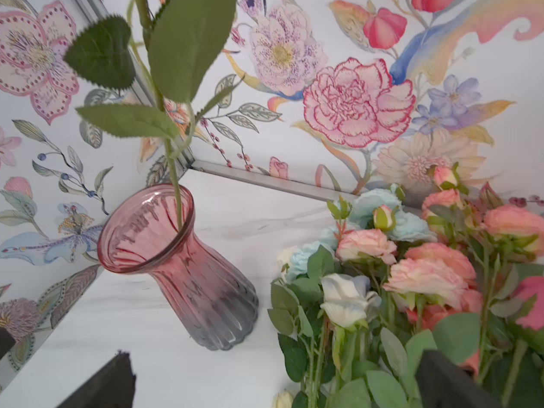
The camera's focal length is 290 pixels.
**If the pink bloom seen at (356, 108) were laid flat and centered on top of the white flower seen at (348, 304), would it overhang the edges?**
Yes.

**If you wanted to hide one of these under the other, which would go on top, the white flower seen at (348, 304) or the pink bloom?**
The pink bloom.

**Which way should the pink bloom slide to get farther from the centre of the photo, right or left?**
Right.

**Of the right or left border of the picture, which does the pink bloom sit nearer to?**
Right.

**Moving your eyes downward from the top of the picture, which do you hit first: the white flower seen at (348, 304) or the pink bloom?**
The pink bloom.

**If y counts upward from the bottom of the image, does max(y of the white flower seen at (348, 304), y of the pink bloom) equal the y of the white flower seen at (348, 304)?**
No.

